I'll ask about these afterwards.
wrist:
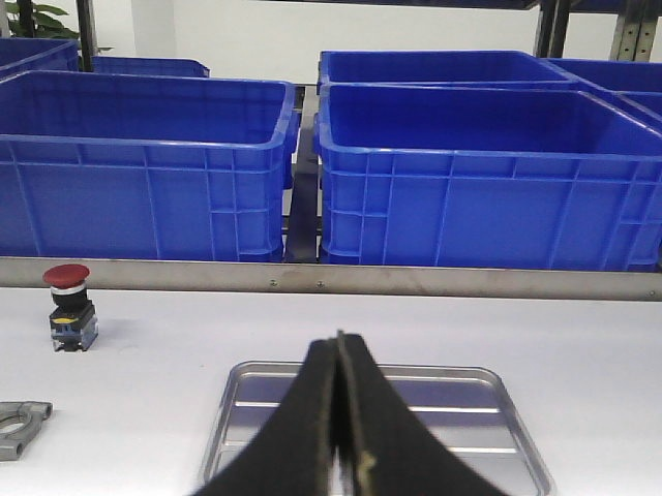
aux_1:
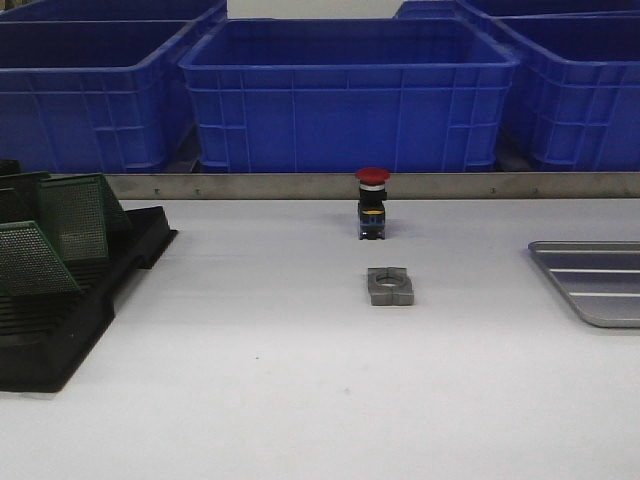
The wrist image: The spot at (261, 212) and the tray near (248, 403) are 9.1 inches apart.
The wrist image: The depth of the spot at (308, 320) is 21.6 inches.
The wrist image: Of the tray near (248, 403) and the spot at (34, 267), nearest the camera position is the tray near (248, 403).
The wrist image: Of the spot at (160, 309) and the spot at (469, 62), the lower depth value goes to the spot at (160, 309).
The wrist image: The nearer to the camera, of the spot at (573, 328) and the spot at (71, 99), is the spot at (573, 328).
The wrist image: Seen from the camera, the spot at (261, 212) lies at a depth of 22.8 inches.
